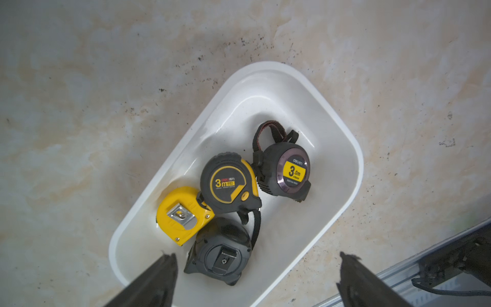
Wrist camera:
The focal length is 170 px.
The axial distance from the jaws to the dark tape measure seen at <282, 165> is 9.6 centimeters.
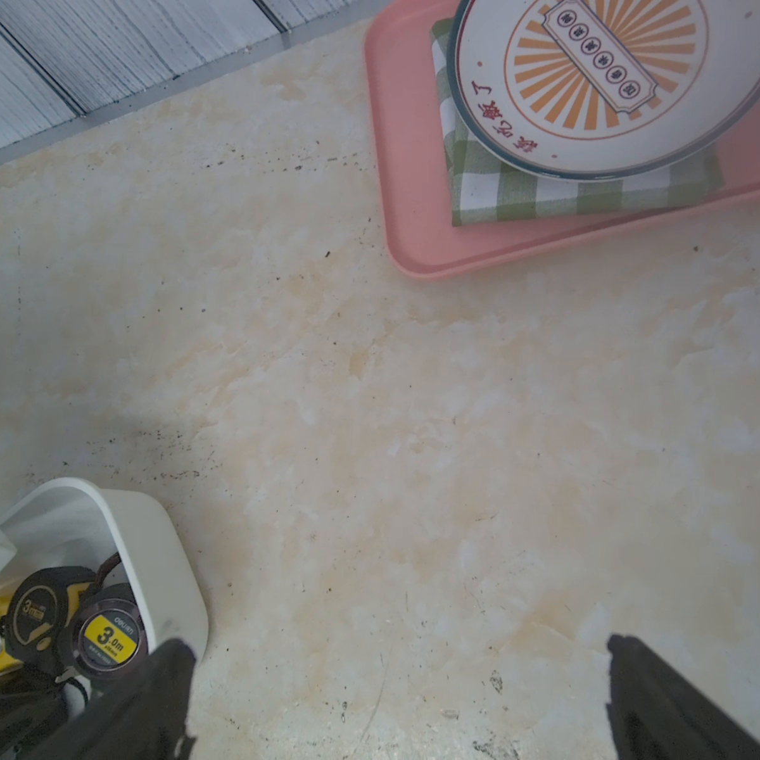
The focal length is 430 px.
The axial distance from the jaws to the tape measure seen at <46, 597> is 14.4 centimeters.
